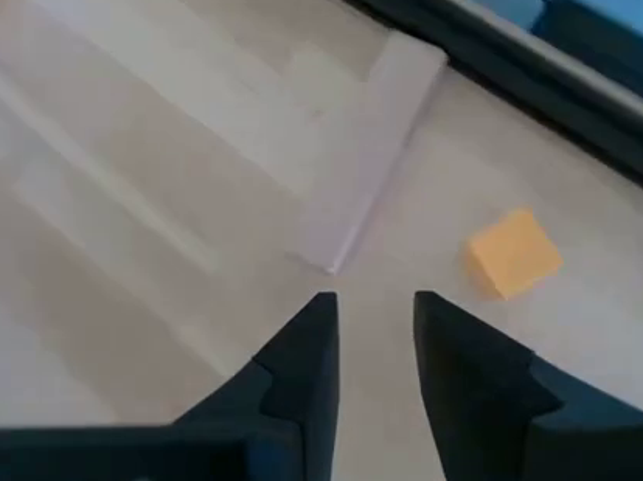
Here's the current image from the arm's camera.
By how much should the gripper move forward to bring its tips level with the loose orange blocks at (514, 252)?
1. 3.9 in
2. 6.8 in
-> 1
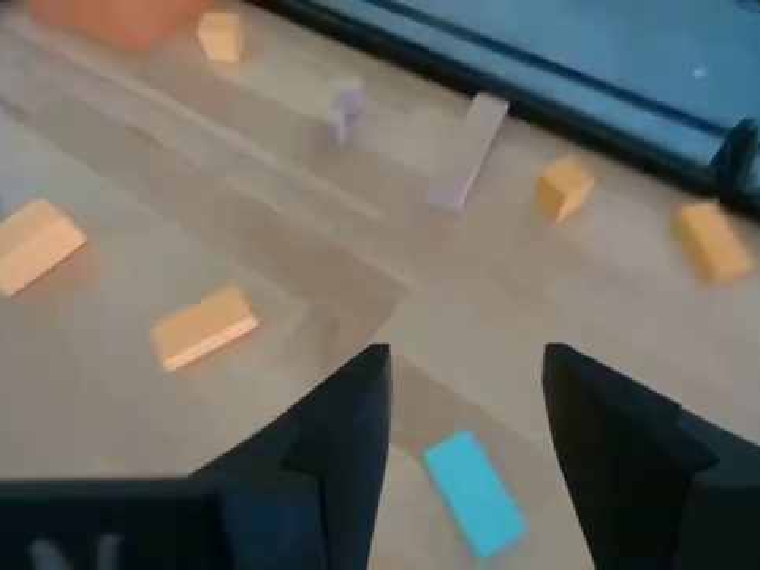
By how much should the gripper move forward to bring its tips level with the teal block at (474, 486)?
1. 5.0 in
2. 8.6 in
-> 1
